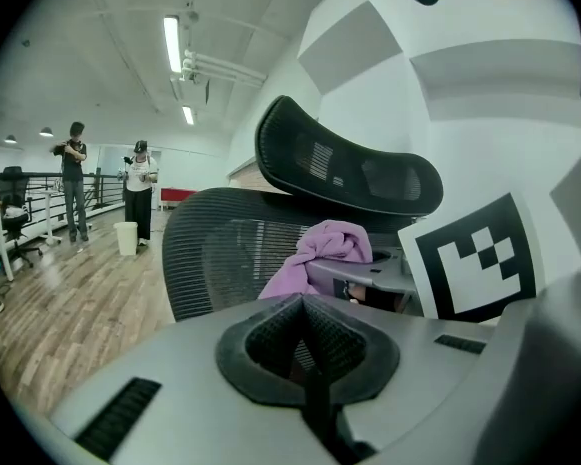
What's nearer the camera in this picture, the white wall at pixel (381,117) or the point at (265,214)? the point at (265,214)
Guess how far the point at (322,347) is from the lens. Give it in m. around 0.085 meters
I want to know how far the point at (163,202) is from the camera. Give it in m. around 3.596 meters
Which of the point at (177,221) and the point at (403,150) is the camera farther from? the point at (403,150)
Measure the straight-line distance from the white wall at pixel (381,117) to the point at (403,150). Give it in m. around 0.136 meters
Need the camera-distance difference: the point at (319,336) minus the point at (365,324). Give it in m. around 0.022 meters
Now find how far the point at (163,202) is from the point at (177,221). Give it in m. around 5.018 meters
